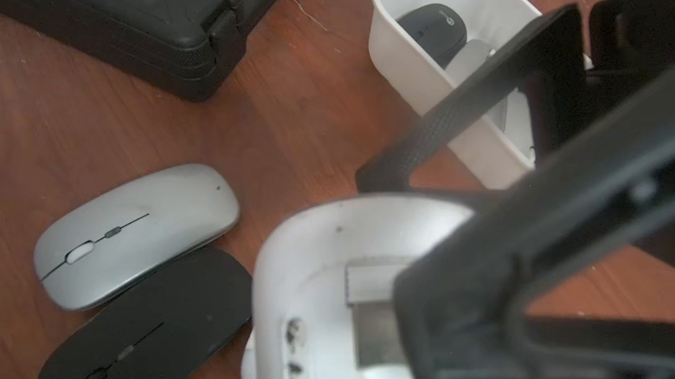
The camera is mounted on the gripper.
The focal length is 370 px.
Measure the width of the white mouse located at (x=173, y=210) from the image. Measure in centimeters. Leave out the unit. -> 5.4
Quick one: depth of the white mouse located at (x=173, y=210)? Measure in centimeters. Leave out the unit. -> 22.8
